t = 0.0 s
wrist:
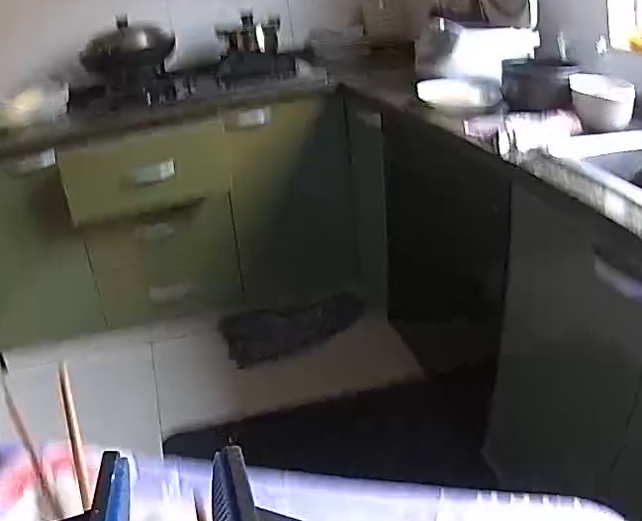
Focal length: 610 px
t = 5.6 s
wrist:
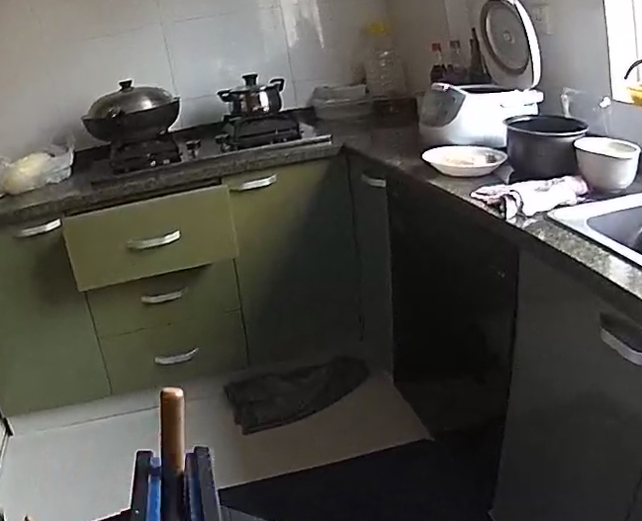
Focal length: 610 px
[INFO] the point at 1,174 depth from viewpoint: 1.73 m
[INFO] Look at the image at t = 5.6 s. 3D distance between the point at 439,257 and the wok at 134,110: 1.02 m
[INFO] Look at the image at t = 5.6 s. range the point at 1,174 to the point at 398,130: 1.27 m
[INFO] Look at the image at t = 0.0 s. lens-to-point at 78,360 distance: 1.95 m
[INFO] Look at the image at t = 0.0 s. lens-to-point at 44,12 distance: 1.93 m
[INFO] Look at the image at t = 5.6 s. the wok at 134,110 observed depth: 1.78 m
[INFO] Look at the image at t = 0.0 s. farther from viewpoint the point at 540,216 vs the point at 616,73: the point at 616,73
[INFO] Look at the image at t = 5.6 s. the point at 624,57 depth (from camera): 1.41 m
